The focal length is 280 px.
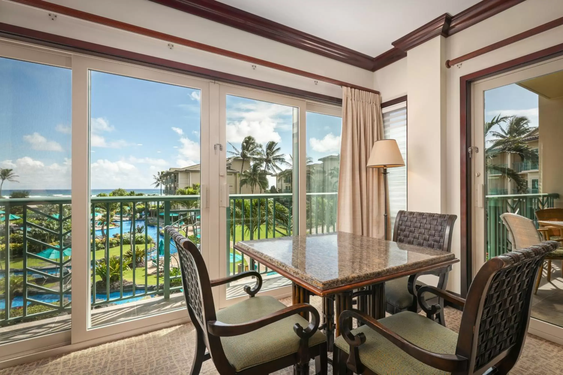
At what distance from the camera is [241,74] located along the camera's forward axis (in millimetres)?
2672

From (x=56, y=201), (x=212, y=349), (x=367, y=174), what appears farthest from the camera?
(x=367, y=174)

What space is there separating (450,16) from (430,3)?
350mm

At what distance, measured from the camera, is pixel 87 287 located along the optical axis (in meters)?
2.07

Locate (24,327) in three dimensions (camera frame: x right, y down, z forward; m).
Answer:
(-1.81, 0.99, 1.97)

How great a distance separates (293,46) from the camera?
295 cm

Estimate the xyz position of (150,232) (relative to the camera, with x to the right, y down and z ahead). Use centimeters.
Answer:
(-120, 41, 257)

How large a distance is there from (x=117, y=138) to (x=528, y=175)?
3342 millimetres

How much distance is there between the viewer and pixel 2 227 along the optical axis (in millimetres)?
1897

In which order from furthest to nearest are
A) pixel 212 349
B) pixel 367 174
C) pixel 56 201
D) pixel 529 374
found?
pixel 367 174 → pixel 56 201 → pixel 529 374 → pixel 212 349

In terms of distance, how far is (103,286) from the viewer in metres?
2.43

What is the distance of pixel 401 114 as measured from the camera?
11.0 ft

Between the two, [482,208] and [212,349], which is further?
[482,208]

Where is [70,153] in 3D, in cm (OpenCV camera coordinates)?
(-155, -25, 206)

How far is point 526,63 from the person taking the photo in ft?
7.44

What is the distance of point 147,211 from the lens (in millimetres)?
2549

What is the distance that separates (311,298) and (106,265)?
6.25ft

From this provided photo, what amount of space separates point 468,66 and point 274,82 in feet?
6.05

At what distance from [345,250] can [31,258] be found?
2.19 m

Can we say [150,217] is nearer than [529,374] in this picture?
No

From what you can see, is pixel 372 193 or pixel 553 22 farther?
pixel 372 193

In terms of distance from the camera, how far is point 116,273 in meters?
2.49

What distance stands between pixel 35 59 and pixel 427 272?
2.84 m
